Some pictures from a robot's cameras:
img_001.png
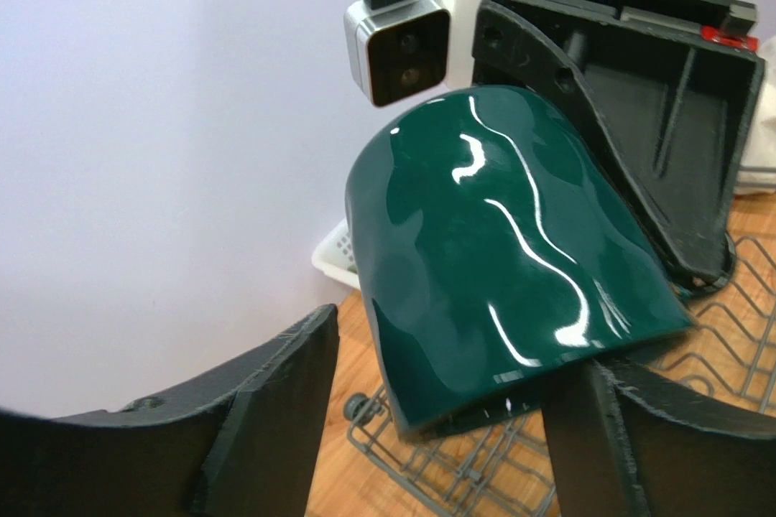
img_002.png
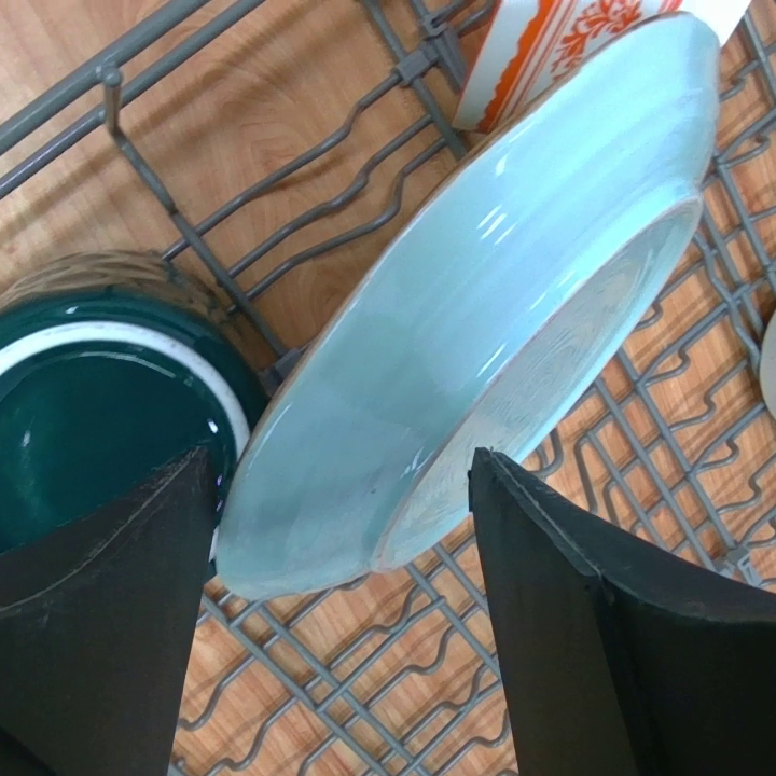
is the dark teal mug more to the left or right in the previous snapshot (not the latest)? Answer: right
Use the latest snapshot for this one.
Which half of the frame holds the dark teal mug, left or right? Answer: left
